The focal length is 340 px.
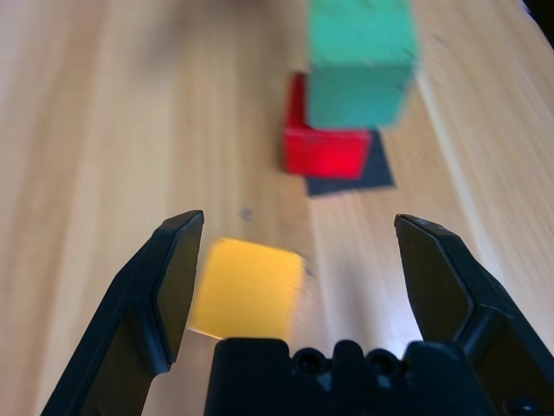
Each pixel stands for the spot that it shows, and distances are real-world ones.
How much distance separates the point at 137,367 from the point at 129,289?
0.017 metres

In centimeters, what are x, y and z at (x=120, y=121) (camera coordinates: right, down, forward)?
(-10.6, -6.0, 23.4)

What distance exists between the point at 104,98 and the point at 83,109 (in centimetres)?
1.6

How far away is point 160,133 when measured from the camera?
0.227 metres

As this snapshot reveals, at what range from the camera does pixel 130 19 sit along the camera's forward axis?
280 millimetres

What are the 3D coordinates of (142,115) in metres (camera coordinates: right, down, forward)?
(-0.091, -0.064, 0.234)

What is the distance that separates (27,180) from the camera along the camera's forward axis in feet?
0.716

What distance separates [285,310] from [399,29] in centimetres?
11.7

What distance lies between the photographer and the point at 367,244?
0.182 m

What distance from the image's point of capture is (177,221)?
0.107m

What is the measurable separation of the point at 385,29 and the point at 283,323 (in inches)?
4.71

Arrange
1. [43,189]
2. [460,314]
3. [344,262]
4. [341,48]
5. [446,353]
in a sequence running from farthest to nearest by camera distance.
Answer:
[43,189]
[344,262]
[341,48]
[460,314]
[446,353]

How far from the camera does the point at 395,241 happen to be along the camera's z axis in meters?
0.181

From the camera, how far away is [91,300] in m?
0.182

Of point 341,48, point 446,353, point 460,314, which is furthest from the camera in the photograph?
point 341,48

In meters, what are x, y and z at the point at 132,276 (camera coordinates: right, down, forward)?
(-0.035, 0.016, 0.083)

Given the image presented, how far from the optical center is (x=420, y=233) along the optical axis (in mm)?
107

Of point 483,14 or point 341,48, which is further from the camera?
point 483,14

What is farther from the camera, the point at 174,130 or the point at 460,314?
the point at 174,130

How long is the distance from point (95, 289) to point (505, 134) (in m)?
0.249

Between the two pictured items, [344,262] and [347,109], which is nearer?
[347,109]

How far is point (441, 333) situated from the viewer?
0.091 metres
